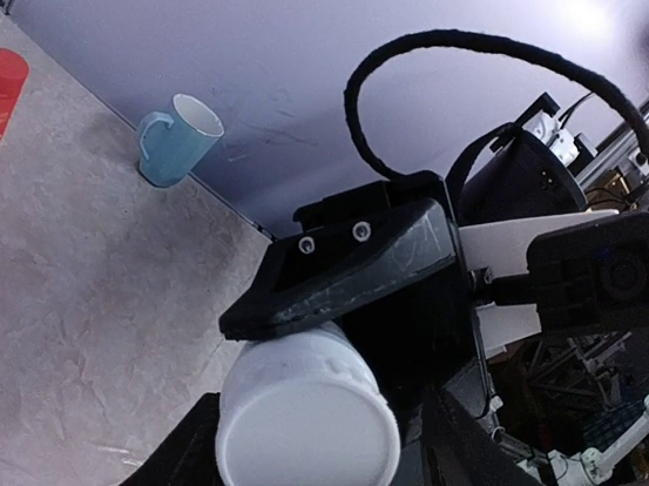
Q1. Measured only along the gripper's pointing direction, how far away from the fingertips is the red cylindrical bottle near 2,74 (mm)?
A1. ~246 millimetres

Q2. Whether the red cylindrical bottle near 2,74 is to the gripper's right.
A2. No

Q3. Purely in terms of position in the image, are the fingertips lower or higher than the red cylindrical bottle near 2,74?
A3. Lower

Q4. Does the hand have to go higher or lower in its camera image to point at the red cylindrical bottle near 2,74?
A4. Up

